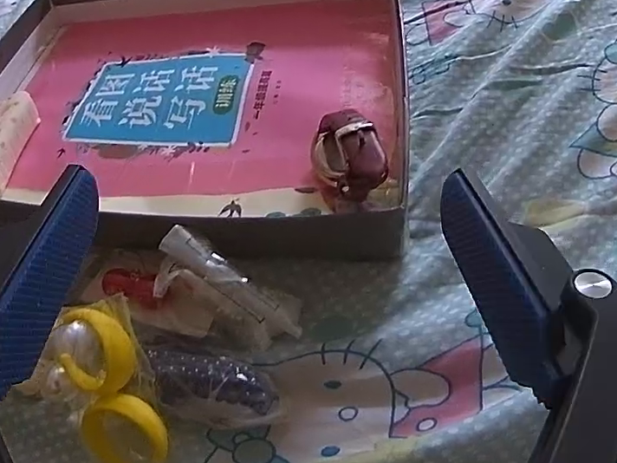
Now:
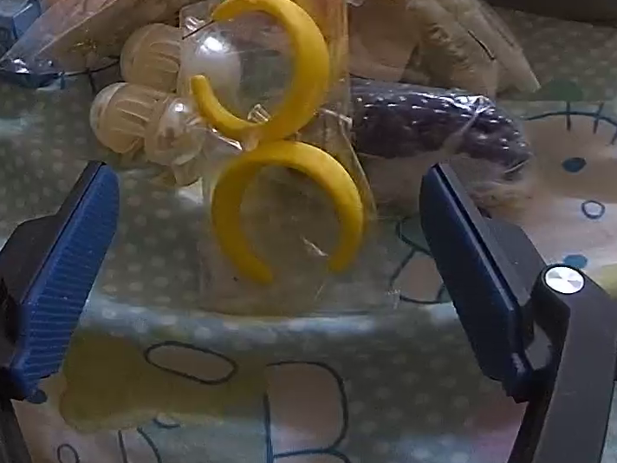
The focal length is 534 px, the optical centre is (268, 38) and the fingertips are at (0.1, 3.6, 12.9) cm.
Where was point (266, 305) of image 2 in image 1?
out of view
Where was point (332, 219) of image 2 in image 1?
[147, 442]
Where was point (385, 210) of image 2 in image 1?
[198, 424]
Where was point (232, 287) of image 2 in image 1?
out of view
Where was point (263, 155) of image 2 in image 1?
[101, 406]
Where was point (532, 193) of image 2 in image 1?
[286, 415]
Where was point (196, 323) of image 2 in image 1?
out of view
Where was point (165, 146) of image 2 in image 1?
[54, 393]
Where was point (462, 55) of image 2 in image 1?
[241, 320]
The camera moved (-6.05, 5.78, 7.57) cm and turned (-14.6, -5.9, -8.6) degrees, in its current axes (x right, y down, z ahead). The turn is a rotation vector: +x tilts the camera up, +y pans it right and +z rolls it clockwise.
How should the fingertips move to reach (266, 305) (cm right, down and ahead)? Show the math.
Same point in image 1: out of view, so can't triangulate
Depth by eye ≈ 11.8 cm
Right of the camera ≈ -0.1 cm
Down from the camera ≈ 6.5 cm
From the fingertips = (right, down, depth) - fingertips = (-0.1, 6.5, 11.8) - (0.1, 3.6, 12.9) = (-0.2, 2.9, -1.1) cm
Between the fingers? no
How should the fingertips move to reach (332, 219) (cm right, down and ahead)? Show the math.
Same point in image 1: (147, 442)
Lens distortion: too large to triangulate
Depth by eye ≈ 11.9 cm
Right of the camera ≈ 1.5 cm
Down from the camera ≈ 4.2 cm
From the fingertips = (right, down, depth) - fingertips = (1.5, 4.2, 11.9) - (0.1, 3.6, 12.9) = (1.4, 0.6, -1.0) cm
Between the fingers? yes
